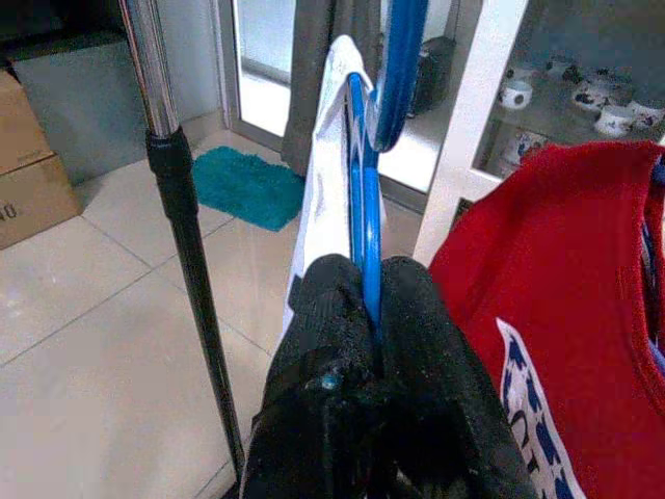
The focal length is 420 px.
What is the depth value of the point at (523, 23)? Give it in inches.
23.6 inches
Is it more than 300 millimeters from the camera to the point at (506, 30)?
yes
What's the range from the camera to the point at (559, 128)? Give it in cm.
69.0 centimeters
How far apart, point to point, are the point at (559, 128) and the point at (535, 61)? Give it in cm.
11.8 centimeters
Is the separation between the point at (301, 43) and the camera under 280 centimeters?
yes
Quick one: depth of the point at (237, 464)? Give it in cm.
67.7 centimeters
